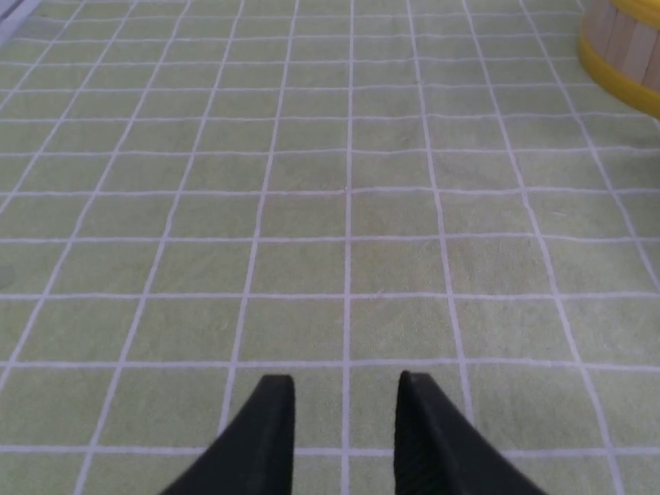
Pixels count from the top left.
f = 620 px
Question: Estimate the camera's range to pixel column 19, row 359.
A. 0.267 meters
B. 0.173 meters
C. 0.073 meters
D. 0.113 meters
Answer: A.

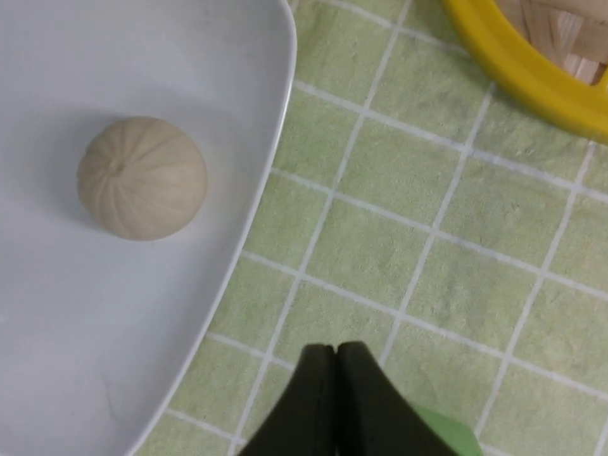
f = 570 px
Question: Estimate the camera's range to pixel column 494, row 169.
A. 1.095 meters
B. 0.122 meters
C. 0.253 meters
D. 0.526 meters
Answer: C.

